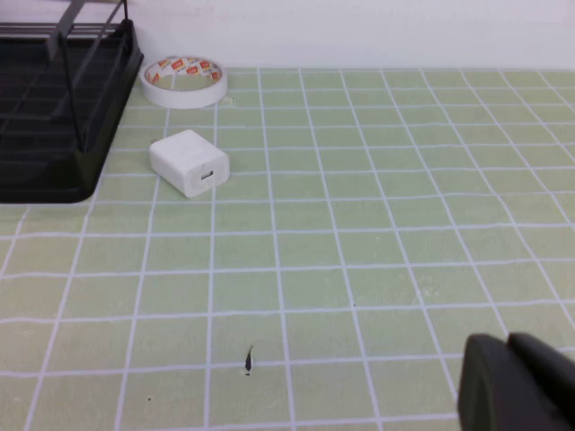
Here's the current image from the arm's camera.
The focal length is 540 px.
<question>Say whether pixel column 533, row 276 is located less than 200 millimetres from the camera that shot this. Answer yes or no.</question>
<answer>no</answer>
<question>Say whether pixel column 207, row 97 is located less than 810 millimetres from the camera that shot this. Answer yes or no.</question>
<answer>yes</answer>
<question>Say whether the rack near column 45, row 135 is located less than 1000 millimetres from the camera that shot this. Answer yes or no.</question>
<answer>yes</answer>
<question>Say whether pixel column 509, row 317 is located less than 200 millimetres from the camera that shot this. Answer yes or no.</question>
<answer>no</answer>
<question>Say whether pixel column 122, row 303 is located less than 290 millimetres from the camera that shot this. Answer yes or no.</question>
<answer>no</answer>
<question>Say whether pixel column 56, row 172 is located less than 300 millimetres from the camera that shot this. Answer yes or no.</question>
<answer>no</answer>
